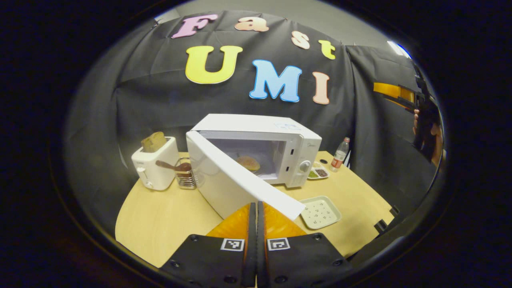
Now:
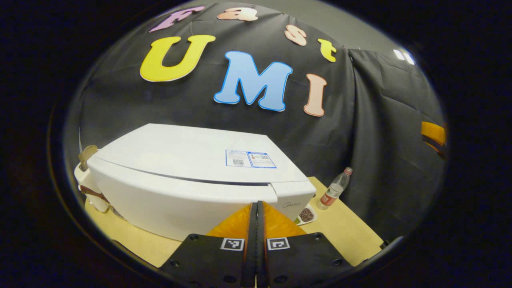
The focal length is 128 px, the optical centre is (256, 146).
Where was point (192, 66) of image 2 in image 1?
[231, 72]
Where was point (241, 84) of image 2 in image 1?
[266, 84]
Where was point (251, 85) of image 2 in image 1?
[273, 84]
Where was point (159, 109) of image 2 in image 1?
[208, 104]
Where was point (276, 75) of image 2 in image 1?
[290, 75]
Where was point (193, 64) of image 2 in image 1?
[231, 70]
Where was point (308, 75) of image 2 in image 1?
[314, 73]
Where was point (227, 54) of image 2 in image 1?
[254, 62]
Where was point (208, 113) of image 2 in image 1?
[246, 105]
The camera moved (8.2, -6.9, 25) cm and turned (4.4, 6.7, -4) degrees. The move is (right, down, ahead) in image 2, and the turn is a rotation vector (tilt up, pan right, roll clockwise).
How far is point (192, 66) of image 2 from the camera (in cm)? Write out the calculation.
In image 1: (231, 72)
Lens distortion: too large to triangulate
Depth ≈ 40.9 cm
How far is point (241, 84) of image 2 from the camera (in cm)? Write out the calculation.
In image 1: (266, 84)
Lens distortion: too large to triangulate
Depth ≈ 53.7 cm
